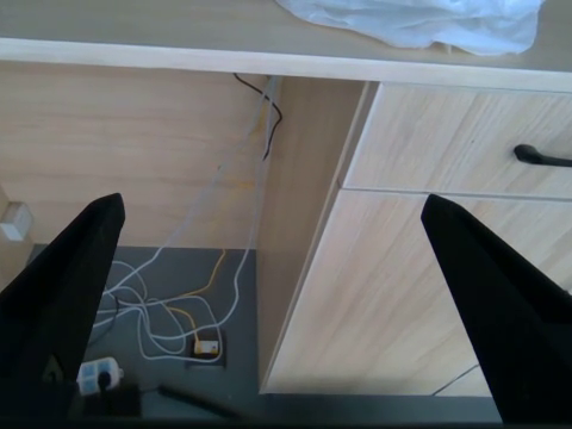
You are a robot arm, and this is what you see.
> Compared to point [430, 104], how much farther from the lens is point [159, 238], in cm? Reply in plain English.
Roughly 88.4 cm farther from the camera.
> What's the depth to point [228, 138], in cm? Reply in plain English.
About 98.0 cm from the camera.
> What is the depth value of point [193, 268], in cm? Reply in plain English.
Its depth is about 125.8 cm.
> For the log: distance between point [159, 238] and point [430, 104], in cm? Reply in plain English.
About 104.8 cm apart.
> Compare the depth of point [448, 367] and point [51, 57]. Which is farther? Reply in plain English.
The more distant is point [448, 367].
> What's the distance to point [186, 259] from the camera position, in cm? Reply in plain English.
Estimated at 127.3 cm.
